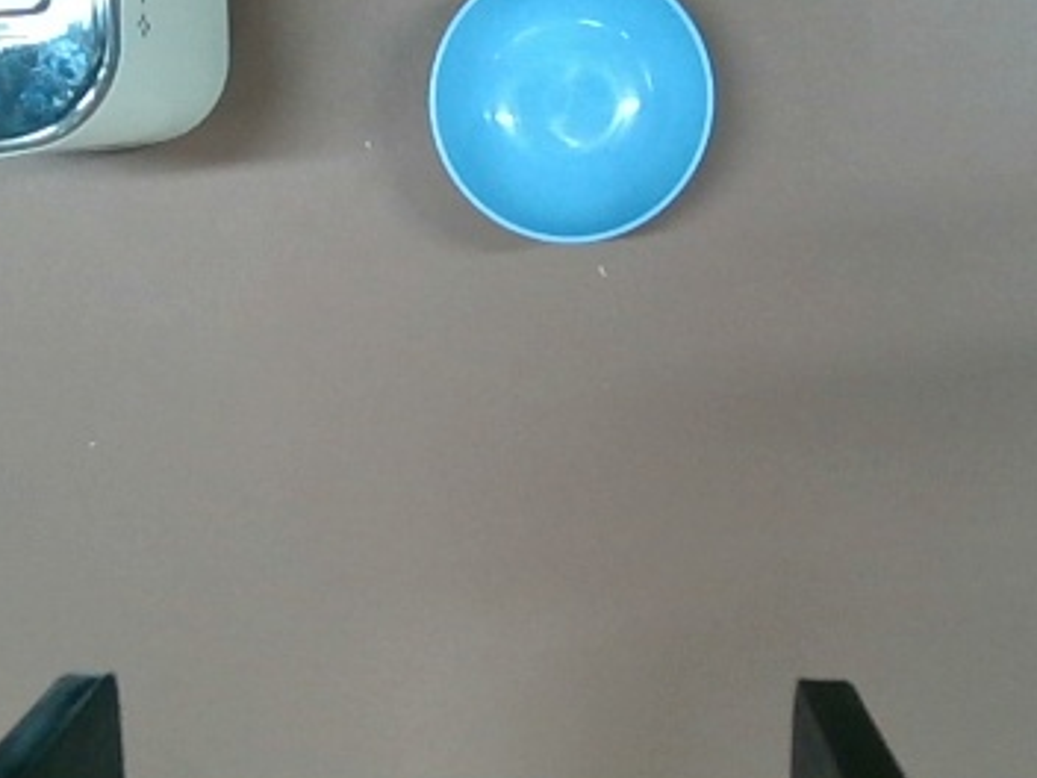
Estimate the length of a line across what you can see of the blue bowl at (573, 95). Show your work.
Real span ≈ 13.7 cm
Edge pixels: (431, 100), (714, 100)
Apparent span = 714 - 431 = 283 px
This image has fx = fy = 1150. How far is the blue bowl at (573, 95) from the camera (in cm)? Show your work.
Depth = focal length * real span / apparent span = 1150 * 13.7 / 283 = 55.7 cm
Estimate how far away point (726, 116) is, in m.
0.594
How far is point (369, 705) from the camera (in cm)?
65.0
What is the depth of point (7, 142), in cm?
42.9
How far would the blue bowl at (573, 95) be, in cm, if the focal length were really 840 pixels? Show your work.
Depth = focal length * real span / apparent span = 840 * 13.7 / 283 = 40.7 cm
